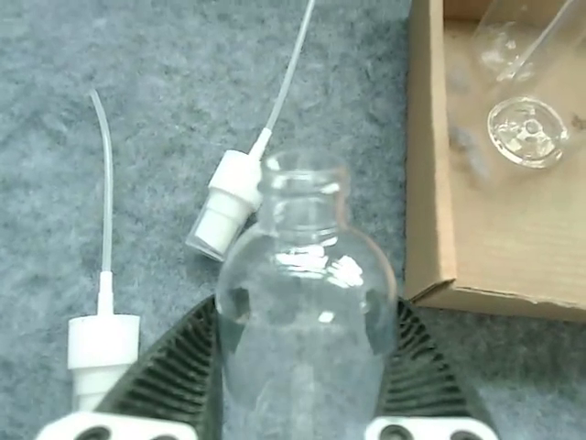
The distance between the lens and the point at (250, 250) is 10.2 cm.
Of the point at (95, 14) and the point at (182, 218), the one nearer the lens is the point at (182, 218).
Measured from the camera, the point at (306, 199) is 9.9 cm away.
Measured from the camera, the closer of the point at (514, 409) and the point at (394, 423) is the point at (394, 423).
The image puts the point at (518, 138) at a depth of 19.1 cm.
A string stretched from the point at (518, 138) to the point at (95, 14) would measure 21.6 cm.
